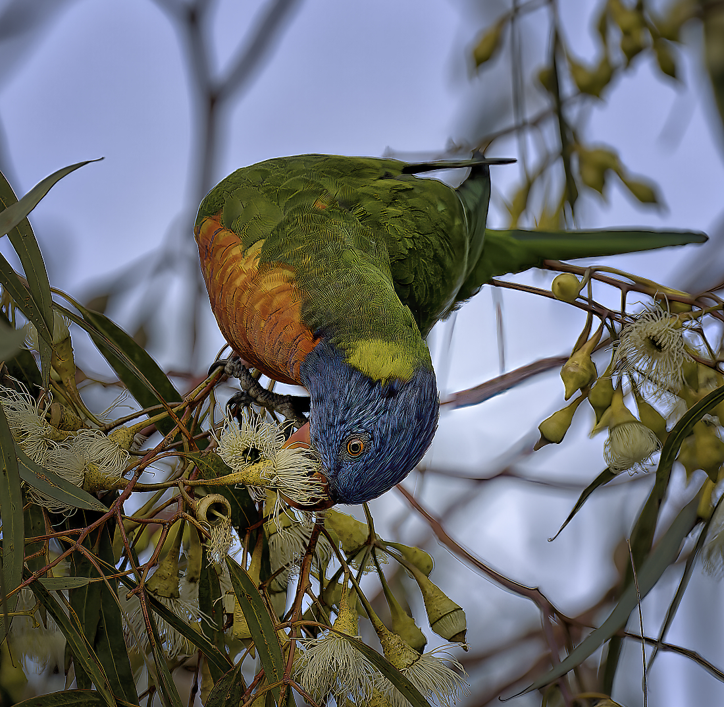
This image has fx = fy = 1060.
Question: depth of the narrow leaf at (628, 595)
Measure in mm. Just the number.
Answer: 406

